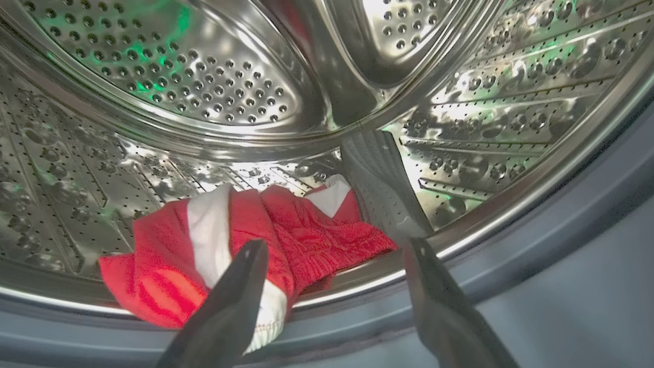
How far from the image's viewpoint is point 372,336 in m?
0.169

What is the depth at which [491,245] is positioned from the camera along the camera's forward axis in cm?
15.1

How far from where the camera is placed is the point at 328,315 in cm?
18.3

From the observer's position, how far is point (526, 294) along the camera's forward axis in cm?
12.9

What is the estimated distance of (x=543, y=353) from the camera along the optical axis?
0.115 m

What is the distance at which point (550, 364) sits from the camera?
11.2cm

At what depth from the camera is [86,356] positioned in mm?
162

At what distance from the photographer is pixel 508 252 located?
14.2 cm
